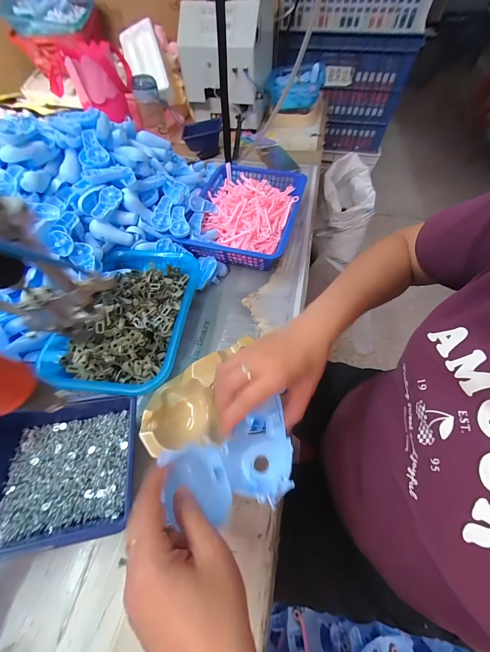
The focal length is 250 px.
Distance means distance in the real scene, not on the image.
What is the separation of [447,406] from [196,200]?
1.669 ft

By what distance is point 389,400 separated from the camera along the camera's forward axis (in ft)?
0.931

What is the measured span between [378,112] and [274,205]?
3.773 ft

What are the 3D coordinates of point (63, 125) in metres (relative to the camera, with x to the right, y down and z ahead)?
(-0.320, -0.354, 0.448)

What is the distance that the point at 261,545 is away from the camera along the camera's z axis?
0.277 meters

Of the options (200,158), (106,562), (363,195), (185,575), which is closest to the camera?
(185,575)

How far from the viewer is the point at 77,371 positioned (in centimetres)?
34.8

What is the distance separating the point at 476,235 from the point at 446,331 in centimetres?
11.3

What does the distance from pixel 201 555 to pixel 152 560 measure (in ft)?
0.105

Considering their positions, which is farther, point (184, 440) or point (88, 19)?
point (88, 19)

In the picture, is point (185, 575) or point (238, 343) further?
point (238, 343)

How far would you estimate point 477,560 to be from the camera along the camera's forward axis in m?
0.145

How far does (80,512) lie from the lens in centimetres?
28.1

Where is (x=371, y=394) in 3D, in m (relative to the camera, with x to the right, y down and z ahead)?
(0.168, 0.091, 0.336)

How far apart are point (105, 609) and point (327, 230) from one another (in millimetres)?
1331

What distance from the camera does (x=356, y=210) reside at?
106.0cm

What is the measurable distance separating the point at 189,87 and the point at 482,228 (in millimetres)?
971

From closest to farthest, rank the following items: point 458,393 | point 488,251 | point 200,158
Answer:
1. point 458,393
2. point 488,251
3. point 200,158

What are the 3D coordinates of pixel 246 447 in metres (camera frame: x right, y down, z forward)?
(0.002, 0.129, 0.270)

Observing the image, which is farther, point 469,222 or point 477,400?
point 469,222

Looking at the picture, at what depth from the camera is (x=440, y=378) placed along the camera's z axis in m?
0.199

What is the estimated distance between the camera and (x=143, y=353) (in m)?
0.371

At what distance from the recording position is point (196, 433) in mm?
314
